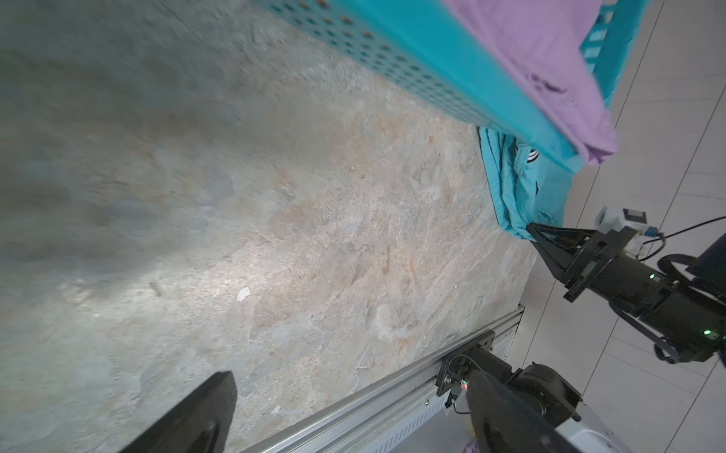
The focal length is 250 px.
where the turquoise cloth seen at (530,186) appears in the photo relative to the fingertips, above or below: Above
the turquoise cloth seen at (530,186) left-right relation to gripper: Right
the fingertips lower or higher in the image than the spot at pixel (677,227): Lower
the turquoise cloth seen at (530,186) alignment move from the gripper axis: Right 24.6 cm / down 2.5 cm
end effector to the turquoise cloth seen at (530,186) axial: 28.6 cm
